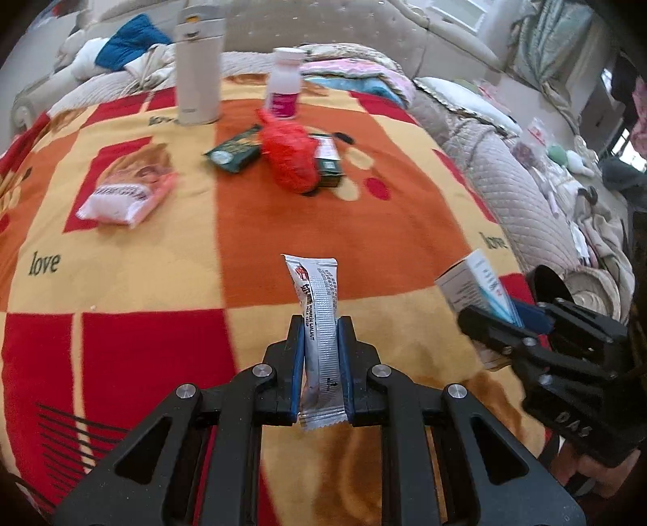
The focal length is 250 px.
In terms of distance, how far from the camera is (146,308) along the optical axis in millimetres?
140

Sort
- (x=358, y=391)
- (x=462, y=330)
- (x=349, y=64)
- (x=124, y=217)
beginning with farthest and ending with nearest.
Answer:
(x=349, y=64), (x=124, y=217), (x=462, y=330), (x=358, y=391)

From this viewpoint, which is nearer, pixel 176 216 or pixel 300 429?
pixel 300 429

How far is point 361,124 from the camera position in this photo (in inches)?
13.47

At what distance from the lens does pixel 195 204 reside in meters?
0.195

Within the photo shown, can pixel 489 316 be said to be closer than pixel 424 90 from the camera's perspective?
Yes

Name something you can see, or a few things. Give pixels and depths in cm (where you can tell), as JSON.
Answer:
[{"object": "pink snack pack", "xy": [125, 194], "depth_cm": 15.1}, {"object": "black trash bin", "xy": [546, 283]}, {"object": "white flask", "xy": [198, 65]}, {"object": "green box", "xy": [330, 162], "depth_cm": 23.0}, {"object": "green packet", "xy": [235, 152], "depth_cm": 22.5}, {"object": "red crumpled bag", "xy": [289, 156], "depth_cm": 19.2}]

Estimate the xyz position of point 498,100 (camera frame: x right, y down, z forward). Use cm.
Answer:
(114.8, -105.3, 102.7)

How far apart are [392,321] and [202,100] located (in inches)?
12.90

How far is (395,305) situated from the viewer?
0.184 metres

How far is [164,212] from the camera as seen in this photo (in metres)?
0.184

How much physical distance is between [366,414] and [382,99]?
586 mm

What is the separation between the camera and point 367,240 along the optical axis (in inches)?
8.39

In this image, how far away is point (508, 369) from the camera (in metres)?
0.167

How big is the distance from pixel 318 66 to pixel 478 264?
992mm

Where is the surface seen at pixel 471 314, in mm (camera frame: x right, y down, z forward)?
(86, 29, 121)

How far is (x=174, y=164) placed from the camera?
0.714 ft

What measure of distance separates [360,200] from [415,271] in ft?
0.291
